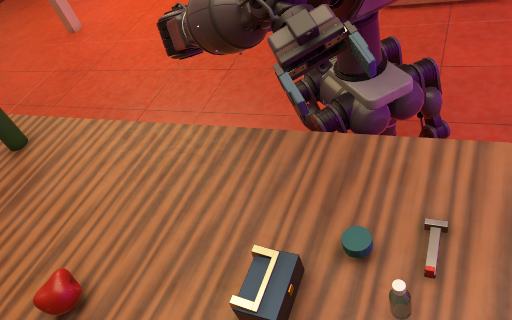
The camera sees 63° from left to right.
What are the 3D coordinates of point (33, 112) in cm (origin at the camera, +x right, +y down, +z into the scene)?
(-176.2, -37.6, 334.3)

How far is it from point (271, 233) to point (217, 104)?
6.113 feet

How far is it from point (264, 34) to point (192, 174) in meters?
0.556

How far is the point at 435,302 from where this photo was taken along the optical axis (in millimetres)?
754

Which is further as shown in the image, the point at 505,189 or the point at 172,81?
the point at 172,81

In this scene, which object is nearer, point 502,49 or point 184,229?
point 184,229

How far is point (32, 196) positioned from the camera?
129.9 centimetres

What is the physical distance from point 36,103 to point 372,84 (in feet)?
9.670

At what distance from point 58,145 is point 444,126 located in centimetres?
142.8

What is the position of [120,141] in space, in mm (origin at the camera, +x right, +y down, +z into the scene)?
(-442, -60, 1375)

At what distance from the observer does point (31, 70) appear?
3.940 metres

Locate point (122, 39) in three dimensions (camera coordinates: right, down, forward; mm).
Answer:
(-1222, -1103, 3862)

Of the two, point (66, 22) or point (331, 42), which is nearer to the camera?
point (331, 42)

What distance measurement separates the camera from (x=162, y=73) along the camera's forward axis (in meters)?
3.209

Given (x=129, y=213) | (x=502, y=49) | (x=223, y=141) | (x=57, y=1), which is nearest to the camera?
(x=129, y=213)

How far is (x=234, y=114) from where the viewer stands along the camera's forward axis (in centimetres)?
259.7

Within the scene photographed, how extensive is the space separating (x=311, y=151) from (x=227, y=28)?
507 millimetres

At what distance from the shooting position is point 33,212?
4.079 feet

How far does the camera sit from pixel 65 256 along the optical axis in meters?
1.083

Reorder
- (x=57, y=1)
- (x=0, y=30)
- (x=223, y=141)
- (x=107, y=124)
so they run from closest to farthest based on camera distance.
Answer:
(x=223, y=141)
(x=107, y=124)
(x=57, y=1)
(x=0, y=30)

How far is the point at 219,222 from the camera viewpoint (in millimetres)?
1021

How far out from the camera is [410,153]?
3.306ft

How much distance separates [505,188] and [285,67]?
586 millimetres
